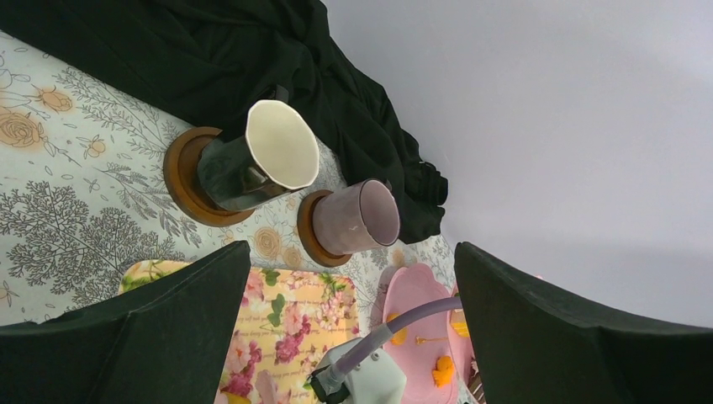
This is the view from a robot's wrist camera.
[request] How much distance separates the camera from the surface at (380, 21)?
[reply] The depth of the surface at (380, 21) is 60.8 cm.
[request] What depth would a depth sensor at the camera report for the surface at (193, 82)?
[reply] Relative to the camera, the surface at (193, 82) sits at a depth of 37.4 cm.
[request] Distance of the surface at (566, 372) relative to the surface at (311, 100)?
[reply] Measured in 3D, the distance from the surface at (311, 100) to the surface at (566, 372) is 49.7 cm.
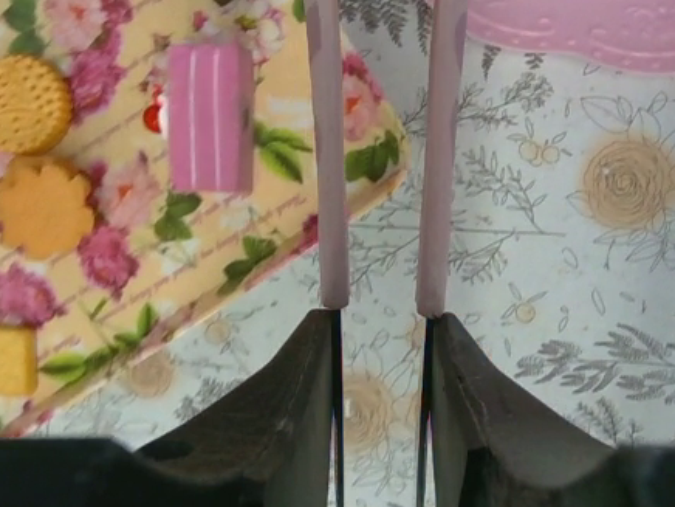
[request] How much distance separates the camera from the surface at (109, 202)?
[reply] The depth of the surface at (109, 202) is 33.7 cm.
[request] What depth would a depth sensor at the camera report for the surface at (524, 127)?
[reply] Relative to the camera, the surface at (524, 127) sits at a depth of 31.0 cm.
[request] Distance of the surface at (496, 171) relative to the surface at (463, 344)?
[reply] Measured in 3D, the distance from the surface at (463, 344) to the surface at (496, 171) is 21.1 cm.
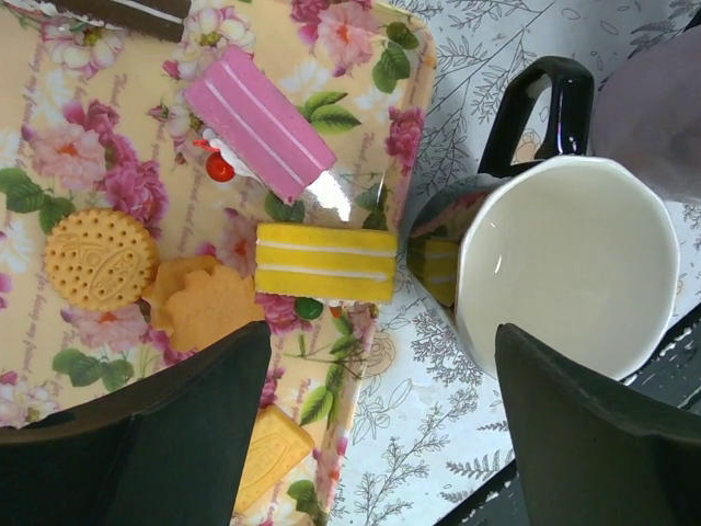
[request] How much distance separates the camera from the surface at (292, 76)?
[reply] The depth of the surface at (292, 76) is 23.6 cm.
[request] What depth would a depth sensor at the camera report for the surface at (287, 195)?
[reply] Relative to the camera, the surface at (287, 195) sits at a depth of 21.7 cm.
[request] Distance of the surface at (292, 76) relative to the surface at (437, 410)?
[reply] Measured in 3D, the distance from the surface at (437, 410) to the surface at (292, 76) is 20.1 cm.
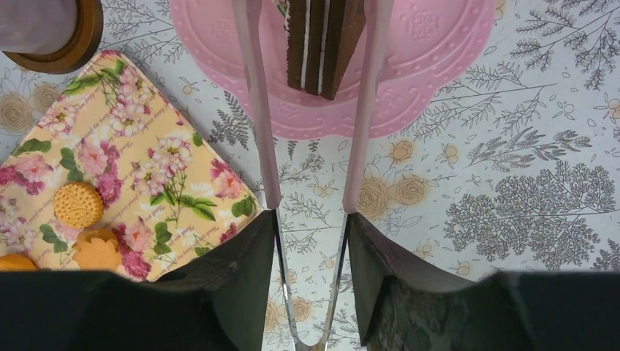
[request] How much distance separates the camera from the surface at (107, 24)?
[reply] The depth of the surface at (107, 24) is 29.3 cm.
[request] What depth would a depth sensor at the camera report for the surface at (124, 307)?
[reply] Relative to the camera, the surface at (124, 307) sits at a depth of 3.7 cm.
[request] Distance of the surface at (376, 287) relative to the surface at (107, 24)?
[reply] Measured in 3D, the distance from the surface at (107, 24) to the surface at (376, 287) is 34.6 cm.
